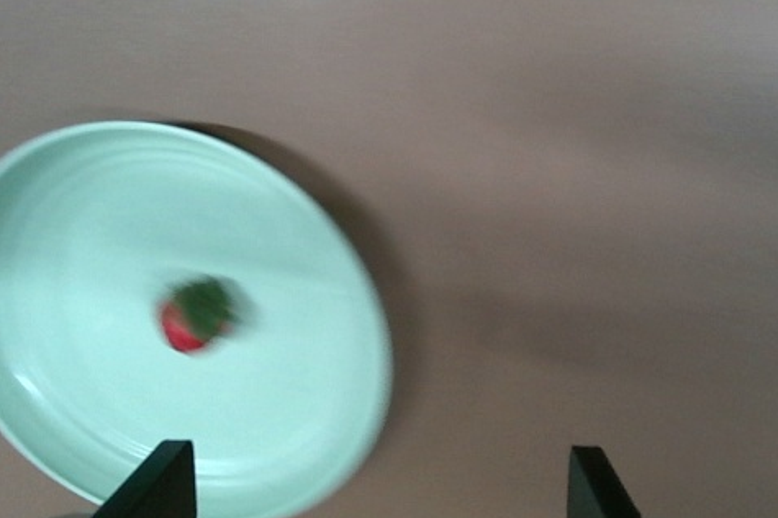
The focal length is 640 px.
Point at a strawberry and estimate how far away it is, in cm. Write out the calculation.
Pixel: (197, 315)
Edge pixels: (164, 330), (230, 297)
Size in pixels = sqrt((230 - 164)**2 + (330 - 297)**2) = 74 px
Physical size ~ 3.4 cm
Distance from the camera = focal length * physical size / size in pixels = 640 * 3.4 / 74 = 29.4 cm
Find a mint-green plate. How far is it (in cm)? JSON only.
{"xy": [102, 213], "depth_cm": 28.0}
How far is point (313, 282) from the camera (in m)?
0.280
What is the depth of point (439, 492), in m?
0.319
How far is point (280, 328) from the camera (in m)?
0.290
